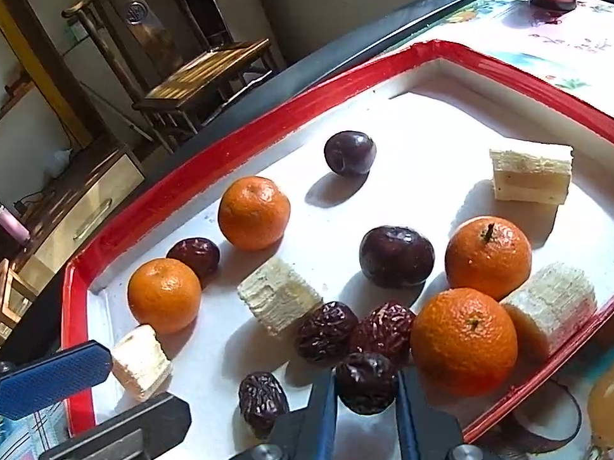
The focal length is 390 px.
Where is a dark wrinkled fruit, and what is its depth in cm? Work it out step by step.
Location: (365, 376)
Edge pixels: (335, 383), (396, 383)
Size in pixels = 396 - 335 = 61 px
Physical size ≈ 1.7 cm
Distance from the camera = focal length × physical size / size in pixels = 390 × 1.7 / 61 = 10.9 cm
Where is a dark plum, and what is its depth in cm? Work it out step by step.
Location: (351, 153)
Edge pixels: (324, 153), (376, 153)
Size in pixels = 376 - 324 = 52 px
Physical size ≈ 2.7 cm
Distance from the camera = focal length × physical size / size in pixels = 390 × 2.7 / 52 = 20.2 cm
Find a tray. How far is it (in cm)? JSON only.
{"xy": [432, 102], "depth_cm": 22.7}
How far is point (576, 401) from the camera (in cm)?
12.1
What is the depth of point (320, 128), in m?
0.233
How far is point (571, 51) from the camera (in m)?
0.245
